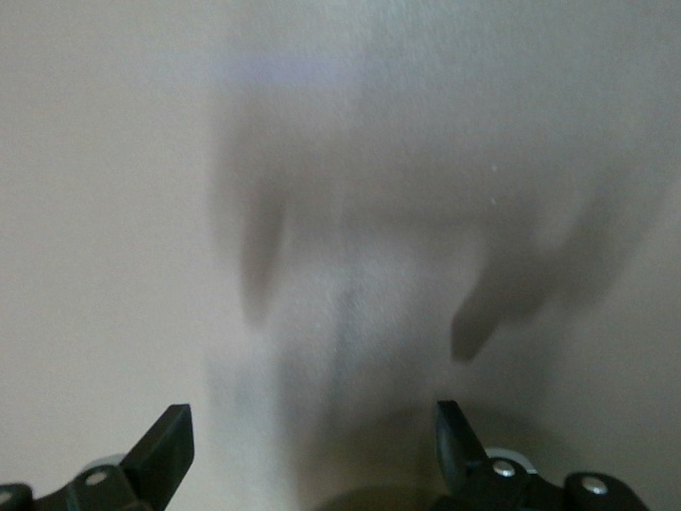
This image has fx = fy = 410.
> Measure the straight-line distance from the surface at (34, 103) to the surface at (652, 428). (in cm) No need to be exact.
About 28 centimeters.
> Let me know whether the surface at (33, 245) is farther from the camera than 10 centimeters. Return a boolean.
True
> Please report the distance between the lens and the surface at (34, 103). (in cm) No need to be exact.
About 17 centimeters.
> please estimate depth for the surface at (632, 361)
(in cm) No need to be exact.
About 16 centimeters.
